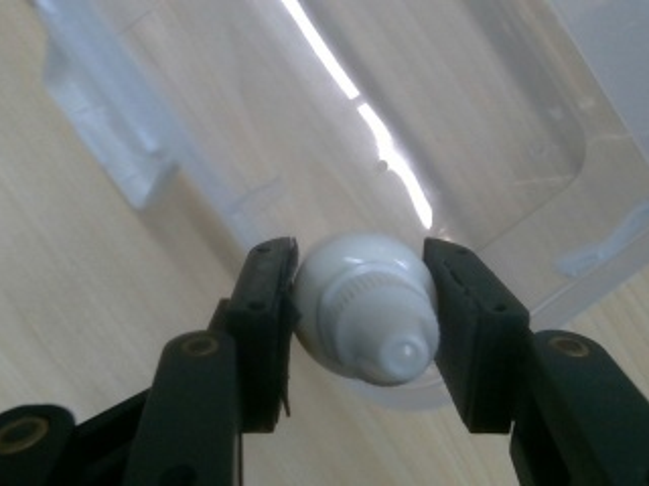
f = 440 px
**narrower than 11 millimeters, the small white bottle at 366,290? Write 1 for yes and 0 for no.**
0

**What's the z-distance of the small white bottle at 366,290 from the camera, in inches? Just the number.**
3.1

